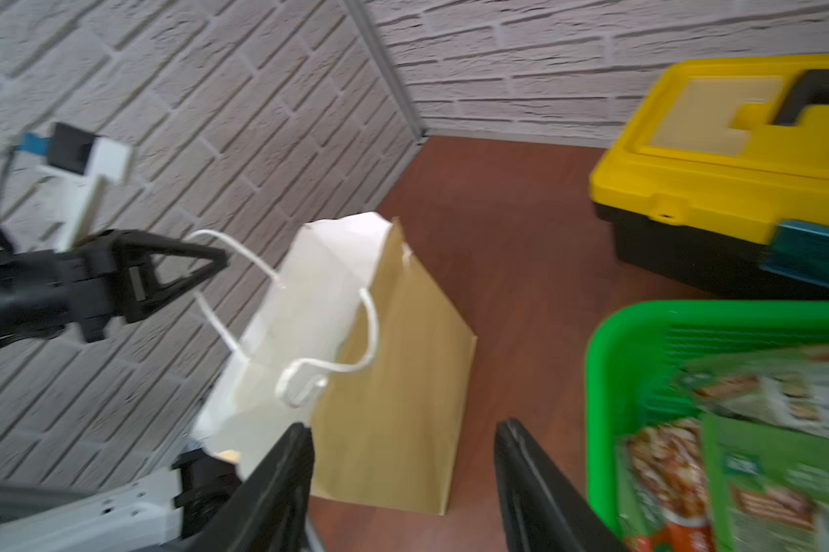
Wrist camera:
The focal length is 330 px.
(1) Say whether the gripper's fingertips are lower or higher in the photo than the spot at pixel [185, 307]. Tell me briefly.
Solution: In the photo, the gripper's fingertips appear lower than the spot at pixel [185, 307].
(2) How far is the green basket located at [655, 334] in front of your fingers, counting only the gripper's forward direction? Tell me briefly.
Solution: About 0.175 m.
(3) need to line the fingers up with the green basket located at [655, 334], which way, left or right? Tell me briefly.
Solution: Right!
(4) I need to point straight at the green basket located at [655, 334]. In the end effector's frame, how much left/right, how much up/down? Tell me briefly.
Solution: You'd move 0.221 m right and 0.106 m down.
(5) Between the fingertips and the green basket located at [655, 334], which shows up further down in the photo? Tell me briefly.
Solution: The fingertips are further down in the photo.
